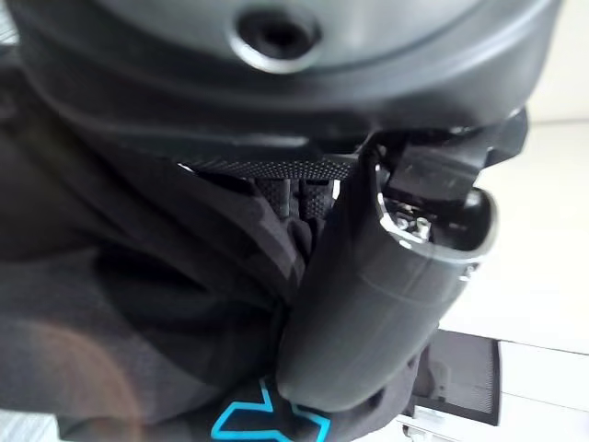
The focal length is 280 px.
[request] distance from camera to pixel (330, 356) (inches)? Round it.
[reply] 3 in
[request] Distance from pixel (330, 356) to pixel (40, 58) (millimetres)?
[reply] 89 mm
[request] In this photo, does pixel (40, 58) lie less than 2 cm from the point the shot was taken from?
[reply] nope
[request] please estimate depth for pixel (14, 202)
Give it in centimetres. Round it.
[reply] 8 cm
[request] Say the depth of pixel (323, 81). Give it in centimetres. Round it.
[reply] 5 cm
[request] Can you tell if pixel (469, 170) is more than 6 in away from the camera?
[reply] nope
